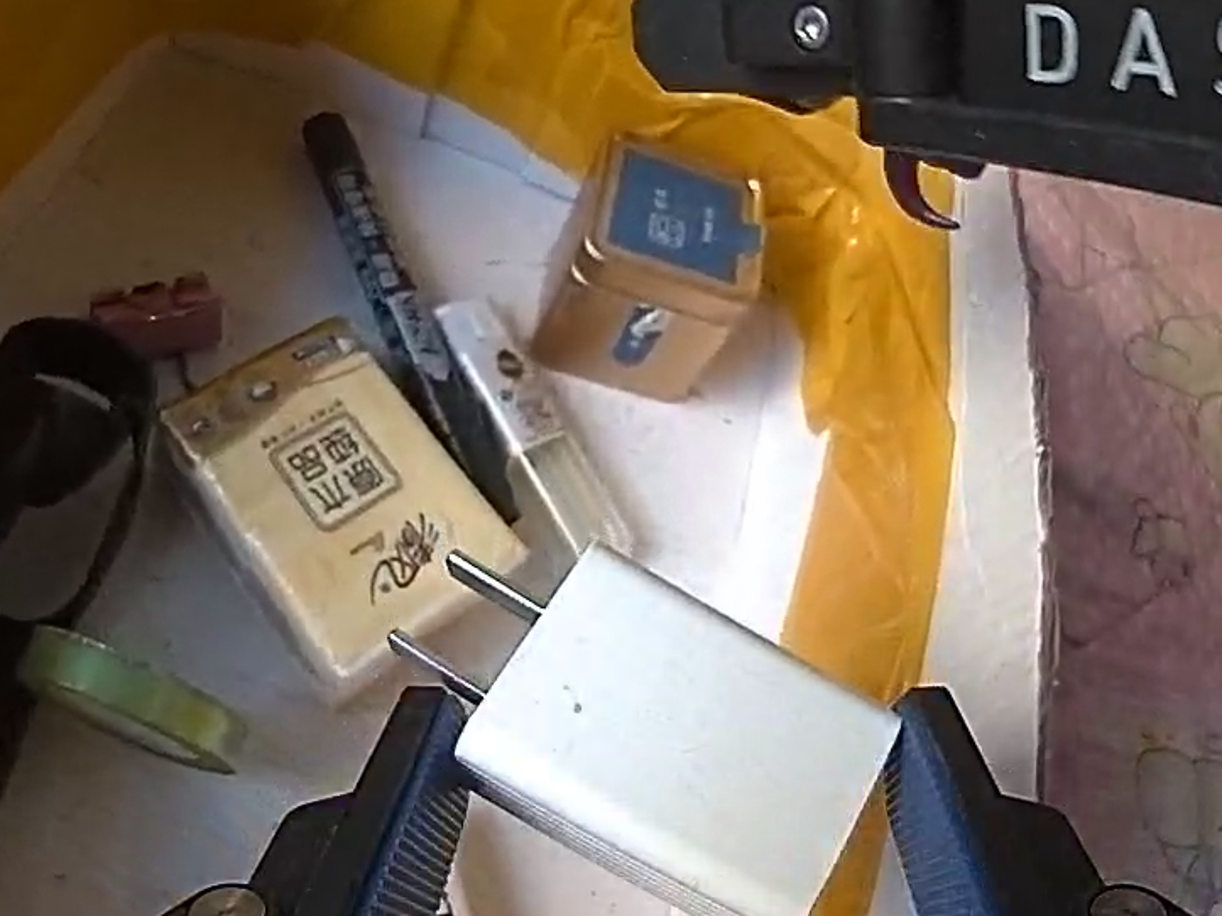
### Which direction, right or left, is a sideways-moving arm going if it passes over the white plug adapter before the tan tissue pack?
Left

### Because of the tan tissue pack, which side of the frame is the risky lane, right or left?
Left

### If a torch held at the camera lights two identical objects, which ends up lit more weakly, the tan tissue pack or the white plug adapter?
The tan tissue pack

